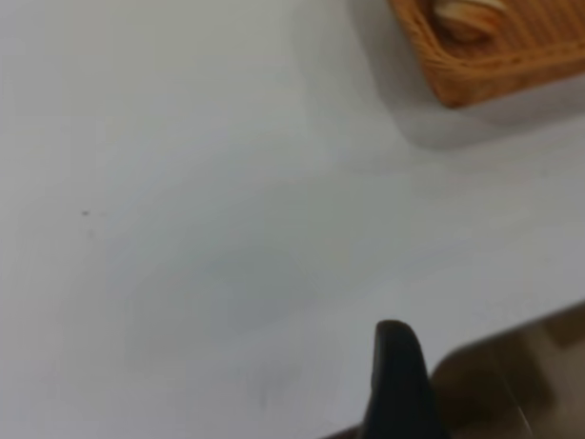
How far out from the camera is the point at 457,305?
379 millimetres

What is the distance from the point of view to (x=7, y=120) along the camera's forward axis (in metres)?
0.465

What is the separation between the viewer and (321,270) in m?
0.397

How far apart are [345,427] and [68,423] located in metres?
0.322

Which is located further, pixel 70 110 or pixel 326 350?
pixel 70 110

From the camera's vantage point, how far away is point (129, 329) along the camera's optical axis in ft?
1.263

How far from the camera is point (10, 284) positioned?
40.6 centimetres

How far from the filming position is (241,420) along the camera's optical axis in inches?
13.83

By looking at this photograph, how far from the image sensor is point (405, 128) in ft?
1.481

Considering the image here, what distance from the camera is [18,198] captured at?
17.12 inches

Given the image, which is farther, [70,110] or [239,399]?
[70,110]

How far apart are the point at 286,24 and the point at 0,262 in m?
0.295

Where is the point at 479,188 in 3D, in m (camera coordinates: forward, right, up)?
(0.423, 0.135, 0.023)

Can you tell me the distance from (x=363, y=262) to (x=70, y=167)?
232 mm

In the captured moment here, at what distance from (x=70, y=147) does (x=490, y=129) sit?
1.052 feet

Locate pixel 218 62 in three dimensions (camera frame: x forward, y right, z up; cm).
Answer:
(48.5, -6.1, 13.0)

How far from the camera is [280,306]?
38.6cm

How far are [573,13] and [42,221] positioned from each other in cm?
45.8

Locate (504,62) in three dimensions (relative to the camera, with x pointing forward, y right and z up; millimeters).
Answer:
(411, 147, 109)

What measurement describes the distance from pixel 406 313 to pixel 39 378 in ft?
0.780

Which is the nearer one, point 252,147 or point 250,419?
point 250,419
